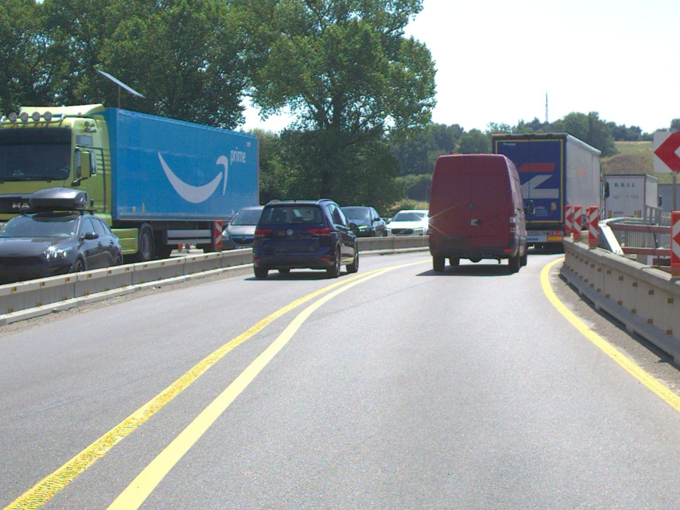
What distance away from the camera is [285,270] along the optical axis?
3423 cm

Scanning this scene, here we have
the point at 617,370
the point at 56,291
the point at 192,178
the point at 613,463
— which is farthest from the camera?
the point at 192,178

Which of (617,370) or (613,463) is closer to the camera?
(613,463)

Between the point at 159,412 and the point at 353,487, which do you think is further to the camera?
the point at 159,412

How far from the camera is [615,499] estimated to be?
936 centimetres

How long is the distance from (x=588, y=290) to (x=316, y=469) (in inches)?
808

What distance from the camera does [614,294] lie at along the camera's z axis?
24674 millimetres

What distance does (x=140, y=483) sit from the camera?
31.4 ft

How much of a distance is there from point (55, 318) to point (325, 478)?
43.4 feet

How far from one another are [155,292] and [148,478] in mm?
19292

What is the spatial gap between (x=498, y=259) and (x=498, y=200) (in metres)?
1.28

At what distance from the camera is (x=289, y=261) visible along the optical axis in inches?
1323

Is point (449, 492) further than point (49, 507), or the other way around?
point (449, 492)

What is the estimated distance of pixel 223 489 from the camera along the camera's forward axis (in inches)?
371

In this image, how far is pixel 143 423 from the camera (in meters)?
12.1

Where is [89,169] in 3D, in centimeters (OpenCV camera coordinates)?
(-623, -210, 4145)

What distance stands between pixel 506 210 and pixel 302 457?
25.7 meters

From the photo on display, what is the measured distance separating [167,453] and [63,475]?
105 centimetres

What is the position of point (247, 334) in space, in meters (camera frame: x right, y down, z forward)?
(-1.12, 0.96, 20.17)

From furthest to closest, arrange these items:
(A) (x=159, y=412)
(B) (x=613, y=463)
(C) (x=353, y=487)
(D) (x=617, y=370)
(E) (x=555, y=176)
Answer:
1. (E) (x=555, y=176)
2. (D) (x=617, y=370)
3. (A) (x=159, y=412)
4. (B) (x=613, y=463)
5. (C) (x=353, y=487)

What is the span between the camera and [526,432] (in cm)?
1205

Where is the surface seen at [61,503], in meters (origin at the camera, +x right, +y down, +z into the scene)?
(-1.49, 1.32, 8.89)

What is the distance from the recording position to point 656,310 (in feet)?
65.4
